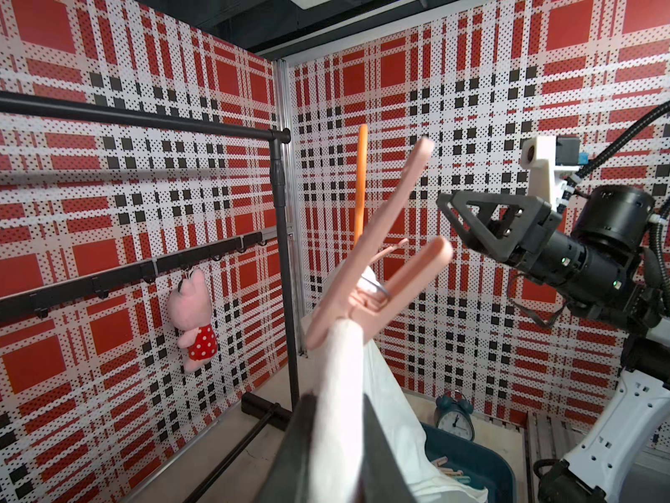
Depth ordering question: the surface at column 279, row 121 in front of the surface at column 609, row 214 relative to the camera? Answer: No
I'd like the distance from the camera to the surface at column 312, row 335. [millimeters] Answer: 99 mm
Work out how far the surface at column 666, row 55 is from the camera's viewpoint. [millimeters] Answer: 510 mm
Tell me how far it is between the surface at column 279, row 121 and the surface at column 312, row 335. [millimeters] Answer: 932 mm
